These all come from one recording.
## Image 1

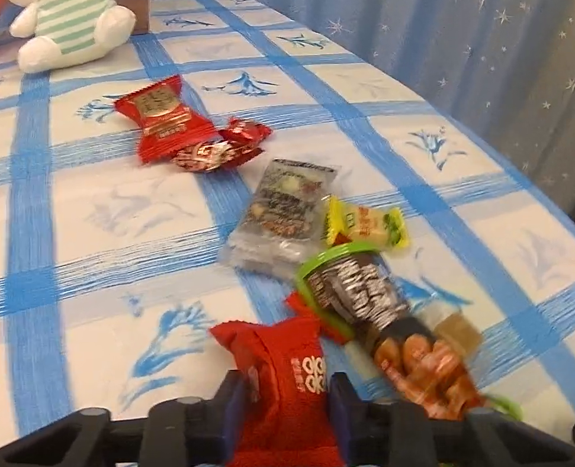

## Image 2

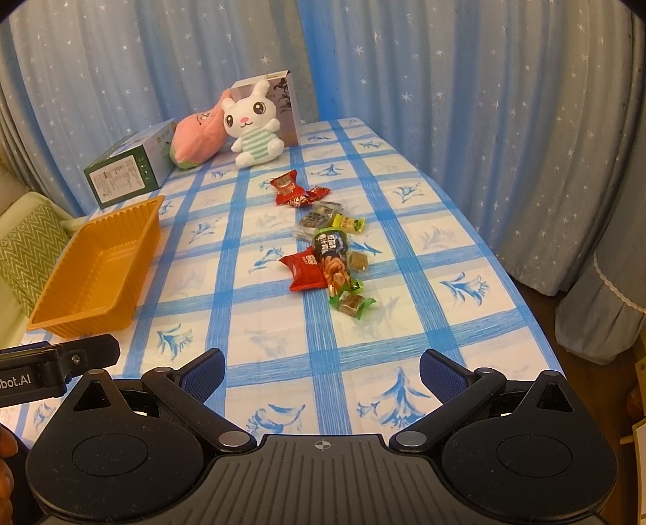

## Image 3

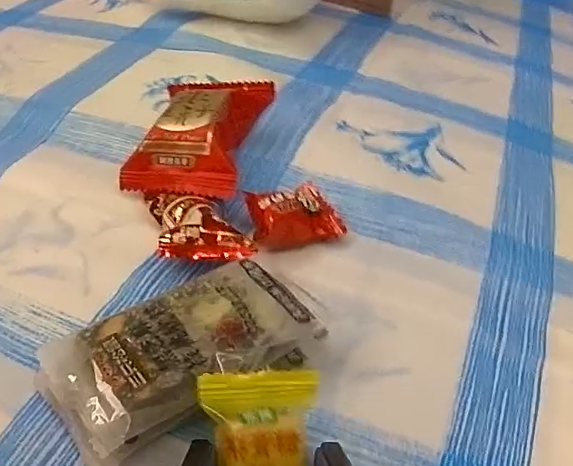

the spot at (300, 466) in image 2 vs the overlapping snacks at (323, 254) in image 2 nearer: The spot at (300, 466) in image 2
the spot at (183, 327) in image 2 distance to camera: 14 inches
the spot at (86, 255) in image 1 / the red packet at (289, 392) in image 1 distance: 5 inches
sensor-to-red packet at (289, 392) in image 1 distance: 5 inches
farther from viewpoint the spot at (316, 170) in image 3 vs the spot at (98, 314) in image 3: The spot at (316, 170) in image 3
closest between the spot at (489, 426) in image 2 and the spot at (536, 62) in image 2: The spot at (489, 426) in image 2
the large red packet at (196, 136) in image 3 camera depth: 10 inches
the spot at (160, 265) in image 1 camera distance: 8 inches
